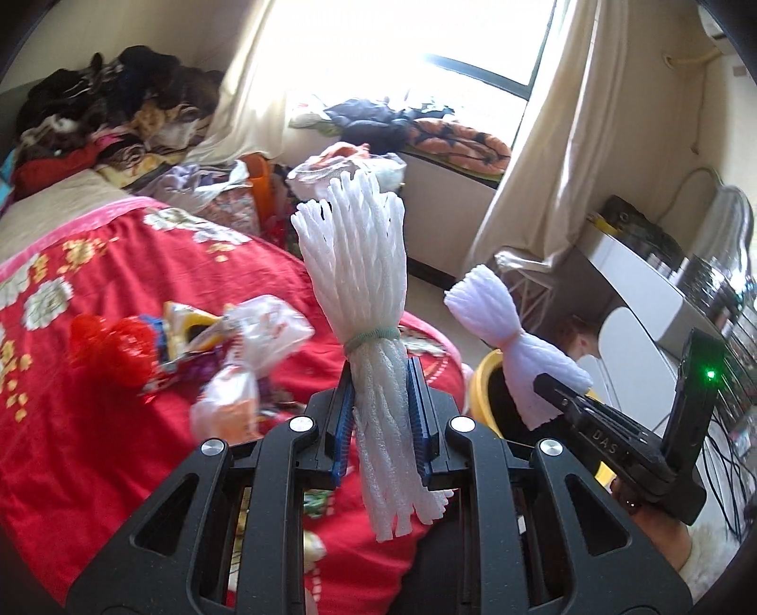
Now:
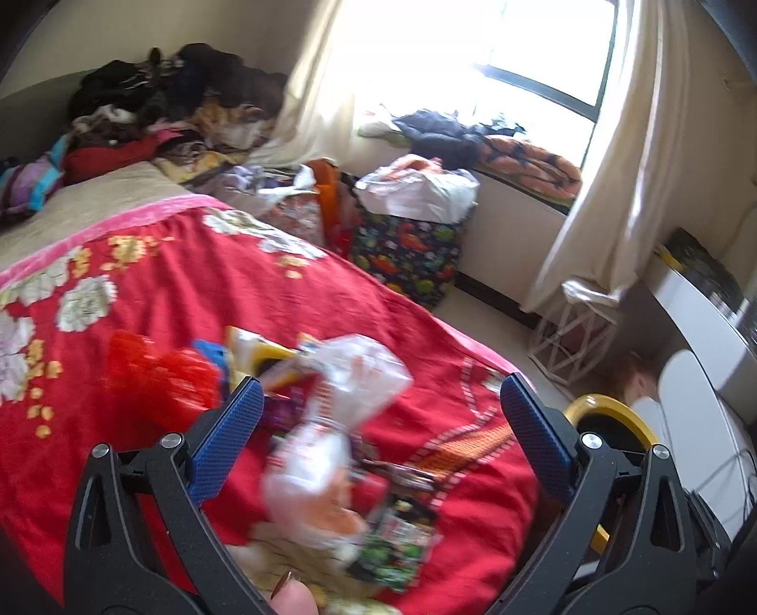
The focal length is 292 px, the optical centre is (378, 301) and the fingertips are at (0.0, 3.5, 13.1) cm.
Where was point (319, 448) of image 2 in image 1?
[231, 382]
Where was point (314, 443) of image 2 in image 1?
[228, 378]
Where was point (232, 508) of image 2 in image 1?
[171, 445]
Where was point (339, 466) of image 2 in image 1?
[249, 398]
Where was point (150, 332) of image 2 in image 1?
[103, 315]
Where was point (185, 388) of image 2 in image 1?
[131, 341]
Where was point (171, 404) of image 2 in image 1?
[120, 356]
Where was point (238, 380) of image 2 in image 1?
[173, 343]
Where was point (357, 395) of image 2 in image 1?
[264, 341]
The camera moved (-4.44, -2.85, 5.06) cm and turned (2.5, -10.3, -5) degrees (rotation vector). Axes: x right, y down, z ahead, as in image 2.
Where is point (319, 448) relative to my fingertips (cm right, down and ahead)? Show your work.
Same point in image 1: (231, 382)
Lens distortion: too large to triangulate
Depth ≈ 16.0 cm
Right of the camera ≈ -3.6 cm
Down from the camera ≈ 9.0 cm
Offset = (right, down, depth) − fingertips = (-3.6, 9.0, 16.0) − (0.0, 3.5, 13.1) = (-3.6, 5.5, 2.9) cm
Would closing now pinch that exact spot? no
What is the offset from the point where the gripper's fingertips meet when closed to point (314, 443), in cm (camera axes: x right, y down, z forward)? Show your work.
Same point in image 1: (228, 378)
Lens distortion: too large to triangulate
Depth ≈ 16.3 cm
Right of the camera ≈ -3.9 cm
Down from the camera ≈ 8.8 cm
Offset = (right, down, depth) − fingertips = (-3.9, 8.8, 16.3) − (0.0, 3.5, 13.1) = (-3.9, 5.3, 3.2) cm
Would closing now pinch that exact spot? no
